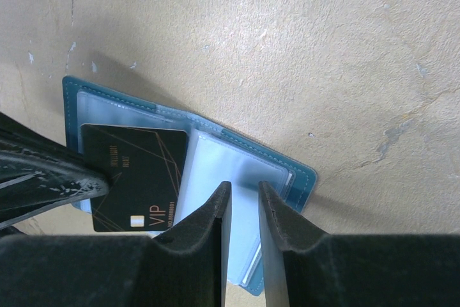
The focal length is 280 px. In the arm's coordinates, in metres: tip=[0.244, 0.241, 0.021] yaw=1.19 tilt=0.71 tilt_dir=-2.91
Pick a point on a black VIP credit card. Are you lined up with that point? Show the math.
Black VIP credit card: pixel (138, 176)
Where the gripper would land, going straight down: (249, 182)
Error right in the picture ≈ -0.066 m
Error up in the picture ≈ -0.002 m
Picture right, in the arm's axes = (cos(yaw), sin(yaw)) = (cos(1.19), sin(1.19)) = (0.372, 0.928)
Picture up, in the arm's axes = (-sin(yaw), cos(yaw)) = (-0.928, 0.372)
Move = error right × picture right + error up × picture up = -0.066 × (0.372, 0.928) + (-0.002) × (-0.928, 0.372) = (-0.023, -0.062) m
Target = tip + move = (0.244, 0.241) + (-0.023, -0.062) = (0.221, 0.179) m
Length of the move = √((-0.023)² + (-0.062)²) = 0.066 m
Lined up (within 0.02 m)? 0.066 ≥ 0.02, so no
